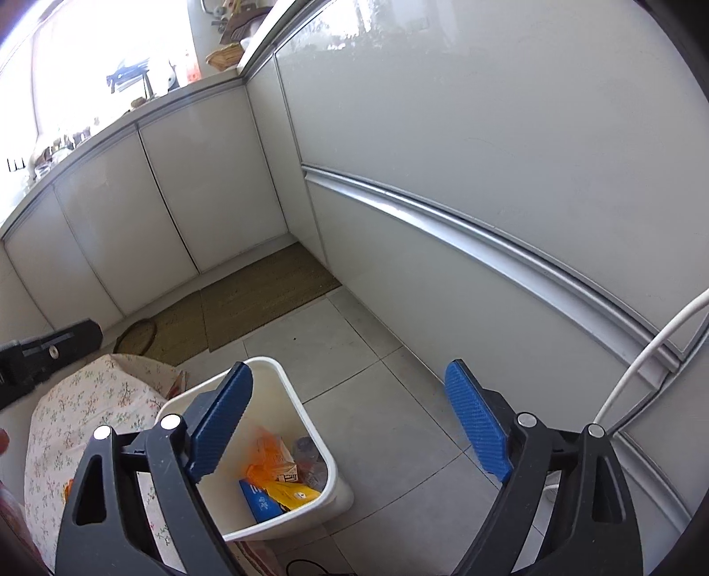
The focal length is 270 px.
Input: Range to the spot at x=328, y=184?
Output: I'd say 517 mm.
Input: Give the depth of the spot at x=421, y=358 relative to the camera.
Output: The spot at x=421, y=358 sits about 512 mm away.
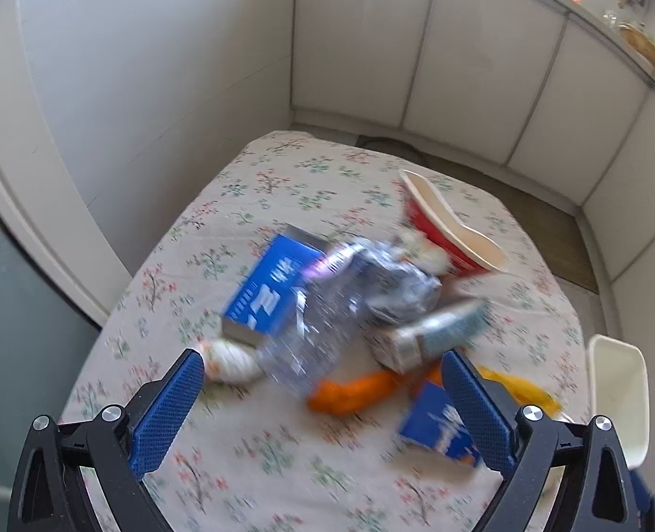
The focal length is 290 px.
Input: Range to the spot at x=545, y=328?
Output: I'd say 307 mm.
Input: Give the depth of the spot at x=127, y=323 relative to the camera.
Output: The spot at x=127, y=323 sits about 265 mm away.
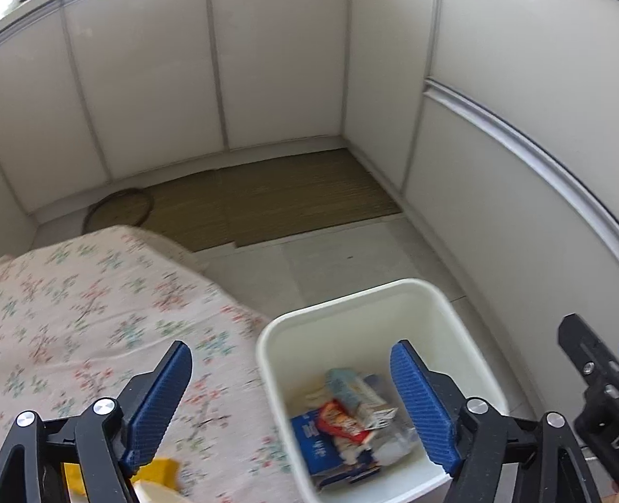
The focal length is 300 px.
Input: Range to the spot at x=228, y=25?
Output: I'd say 630 mm.
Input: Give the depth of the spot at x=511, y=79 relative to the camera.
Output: The spot at x=511, y=79 sits about 342 mm away.
